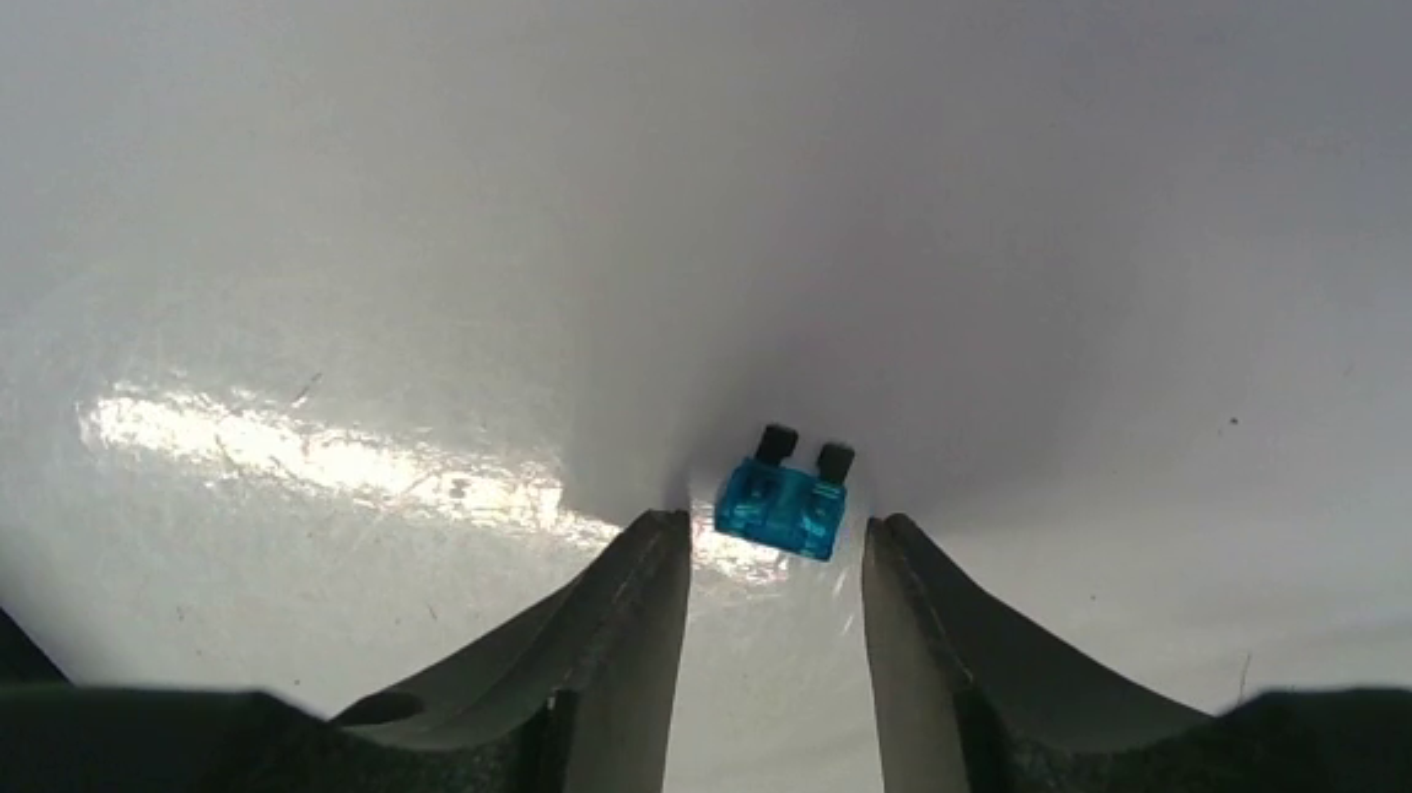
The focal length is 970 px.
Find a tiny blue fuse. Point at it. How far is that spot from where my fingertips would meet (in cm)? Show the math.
Where the fingertips would meet: at (756, 533), depth: about 14.9 cm
Tiny blue fuse: at (777, 506), depth: about 14.1 cm
Ahead = object depth - fingertip depth = 14.1 - 14.9 = -0.8 cm
Right of the fingertips: about 0.3 cm
Down from the fingertips: about -0.5 cm
Straight-line distance = sqrt(ahead^2 + right^2 + down^2) = sqrt((-0.8)^2 + 0.3^2 + (-0.5)^2) = 1.0 cm
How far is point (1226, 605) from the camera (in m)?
0.160
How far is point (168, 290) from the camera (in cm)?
12.6
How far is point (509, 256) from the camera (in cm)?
12.7
